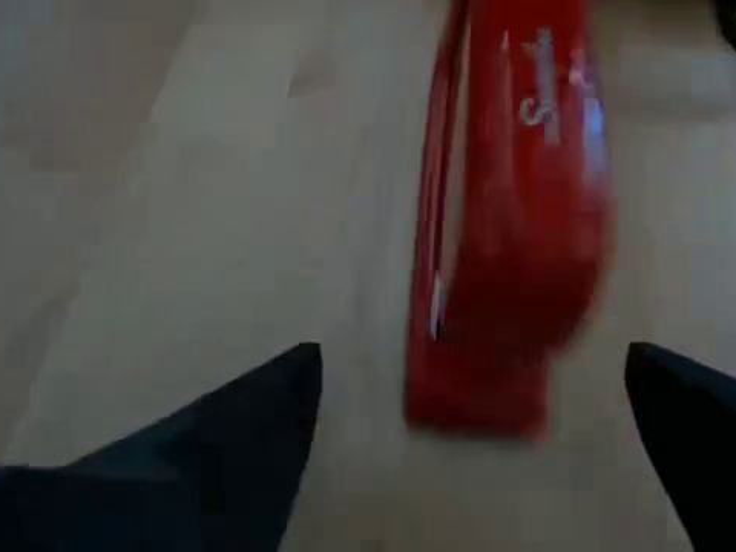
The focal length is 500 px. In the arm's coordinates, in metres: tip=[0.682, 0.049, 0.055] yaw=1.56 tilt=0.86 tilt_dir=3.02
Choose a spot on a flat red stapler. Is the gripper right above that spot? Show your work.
Flat red stapler: at (511, 215)
Where the gripper would land: (448, 399)
Gap right in the image ~ 0.000 m
Gap up in the image ~ 0.015 m
Image right, in the arm's axes = (cos(yaw), sin(yaw)) = (cos(1.56), sin(1.56)) = (0.011, 1.000)
Image up, in the arm's axes = (-sin(yaw), cos(yaw)) = (-1.000, 0.011)
Move = gap right * image right + gap up * image up = 0.000 * (0.011, 1.000) + 0.015 * (-1.000, 0.011) = (-0.015, 0.000) m
Target = tip + move = (0.682, 0.049) + (-0.015, 0.000) = (0.667, 0.049) m
Distance to move = sqrt((-0.015)**2 + 0.000**2) = 0.015 m
Lined up (within 0.02 m)? 0.015 < 0.02, so yes
